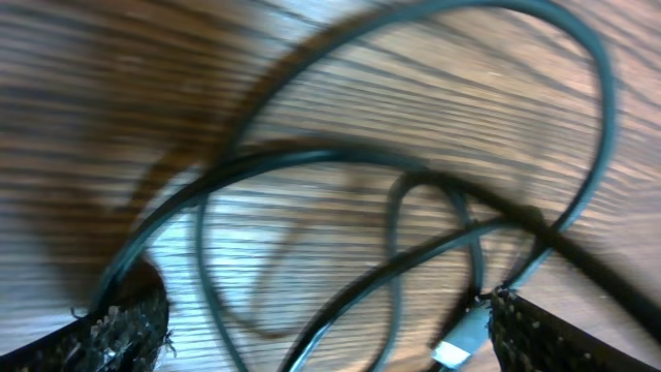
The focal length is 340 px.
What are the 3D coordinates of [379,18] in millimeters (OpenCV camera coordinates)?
(12, -42, 82)

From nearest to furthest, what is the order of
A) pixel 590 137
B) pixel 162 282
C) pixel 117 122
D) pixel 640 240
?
pixel 117 122 → pixel 162 282 → pixel 590 137 → pixel 640 240

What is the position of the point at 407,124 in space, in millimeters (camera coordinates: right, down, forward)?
(22, -18, 98)

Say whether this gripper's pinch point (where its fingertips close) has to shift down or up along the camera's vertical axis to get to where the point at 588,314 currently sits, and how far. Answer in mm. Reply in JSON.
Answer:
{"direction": "down", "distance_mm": 40}

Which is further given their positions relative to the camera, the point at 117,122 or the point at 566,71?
the point at 566,71

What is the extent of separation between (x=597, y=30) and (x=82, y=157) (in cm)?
15.1

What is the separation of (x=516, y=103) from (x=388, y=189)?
1.99 inches

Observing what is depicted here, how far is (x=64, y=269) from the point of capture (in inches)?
3.27

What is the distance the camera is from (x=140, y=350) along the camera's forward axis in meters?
0.084

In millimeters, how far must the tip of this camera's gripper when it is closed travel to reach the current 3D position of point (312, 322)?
29

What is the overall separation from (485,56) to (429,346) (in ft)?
0.403

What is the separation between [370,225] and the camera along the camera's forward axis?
0.110 m

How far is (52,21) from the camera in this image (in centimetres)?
6.3

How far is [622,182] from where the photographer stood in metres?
0.147

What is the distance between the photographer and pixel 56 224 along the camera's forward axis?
0.078 metres

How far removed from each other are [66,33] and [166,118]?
0.023 metres

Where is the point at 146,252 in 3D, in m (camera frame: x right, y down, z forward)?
(-0.049, 0.017, 0.088)

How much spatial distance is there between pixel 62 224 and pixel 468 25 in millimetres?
115

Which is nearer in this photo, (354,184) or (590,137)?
(354,184)

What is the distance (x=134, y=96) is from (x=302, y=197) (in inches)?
1.88

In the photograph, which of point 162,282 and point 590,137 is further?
point 590,137

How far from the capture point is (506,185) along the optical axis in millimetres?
123

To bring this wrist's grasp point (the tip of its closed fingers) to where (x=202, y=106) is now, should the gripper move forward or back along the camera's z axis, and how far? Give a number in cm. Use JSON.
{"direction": "back", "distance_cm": 1.7}

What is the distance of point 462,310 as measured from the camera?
0.147 metres

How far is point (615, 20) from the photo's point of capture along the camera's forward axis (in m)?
0.107

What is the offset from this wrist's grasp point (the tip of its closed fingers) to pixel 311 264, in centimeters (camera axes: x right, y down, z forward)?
(-0.6, -0.9, 1.3)

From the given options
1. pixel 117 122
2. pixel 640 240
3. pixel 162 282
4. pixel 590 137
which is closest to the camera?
pixel 117 122
